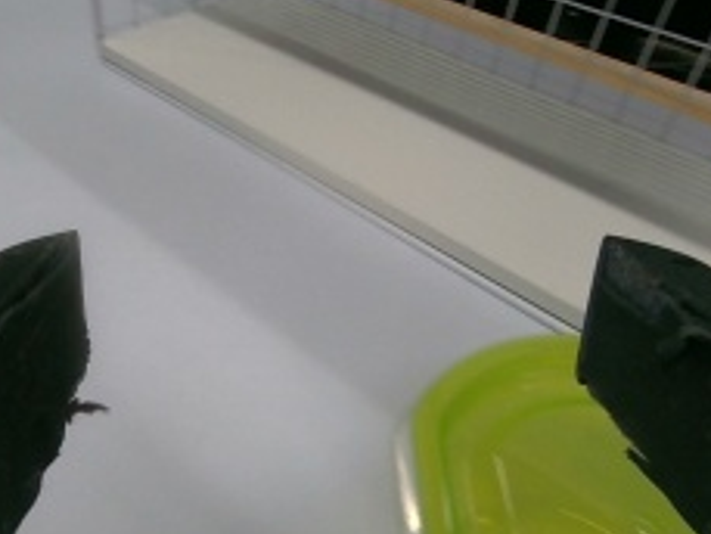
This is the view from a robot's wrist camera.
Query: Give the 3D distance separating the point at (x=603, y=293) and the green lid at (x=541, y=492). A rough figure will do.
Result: About 152 millimetres
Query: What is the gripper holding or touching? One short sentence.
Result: The gripper doesn't appear to be holding anything.
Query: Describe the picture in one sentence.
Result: Two worn dark gripper fingers are open above a pale surface, with a lime-green lidded container at the lower right and a long cream-coloured ledge and a wire grid behind.
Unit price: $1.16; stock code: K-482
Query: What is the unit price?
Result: $1.16
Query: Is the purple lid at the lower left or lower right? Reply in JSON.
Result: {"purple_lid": null, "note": "The lid is lime green, not purple", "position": "lower right"}
